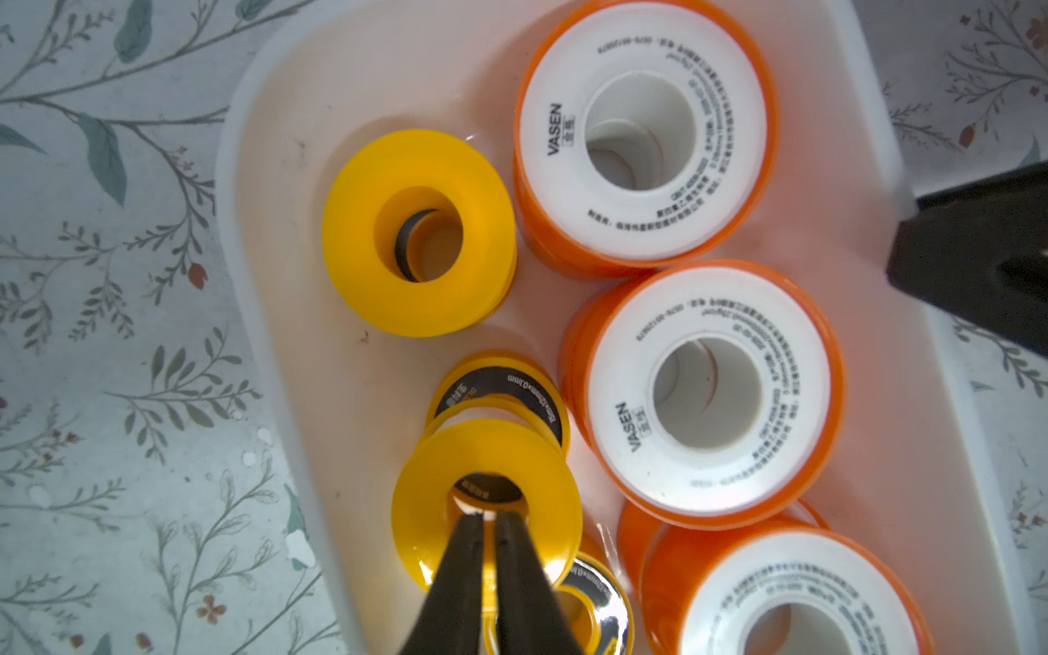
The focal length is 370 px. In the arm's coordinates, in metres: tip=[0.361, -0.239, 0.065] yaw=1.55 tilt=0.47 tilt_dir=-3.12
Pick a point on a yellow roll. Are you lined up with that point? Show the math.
Yellow roll: at (420, 171)
Going straight down, the gripper lands at: (502, 456)
Error right in the picture ~ -0.023 m
Error up in the picture ~ 0.093 m
Picture right, in the arm's axes = (cos(yaw), sin(yaw)) = (cos(1.55), sin(1.55)) = (0.021, 1.000)
Picture up, in the arm's axes = (-sin(yaw), cos(yaw)) = (-1.000, 0.021)
Move = error right * picture right + error up * picture up = -0.023 * (0.021, 1.000) + 0.093 * (-1.000, 0.021) = (-0.093, -0.021) m
New position = tip + move = (0.361, -0.239) + (-0.093, -0.021) = (0.268, -0.260) m
Length of the move = sqrt((-0.093)**2 + (-0.021)**2) = 0.095 m
Lined up (within 0.02 m)? 0.095 >= 0.02, so no
